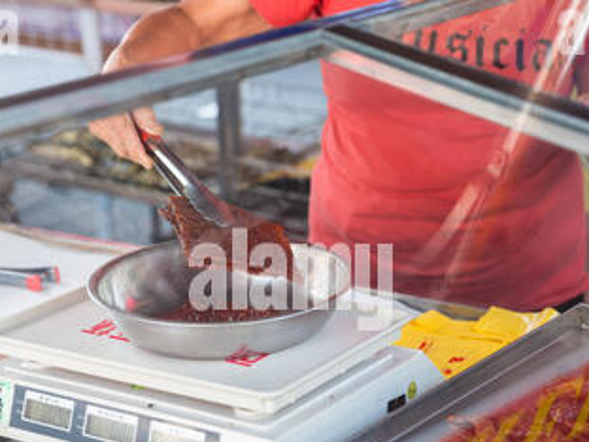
Give me the longest visible dimension of the stainless steel bowl.
Answer: Around 0.23 m long.
Depth estimate for the stainless steel bowl, please.
Answer: The stainless steel bowl sits about 1.51 m away.
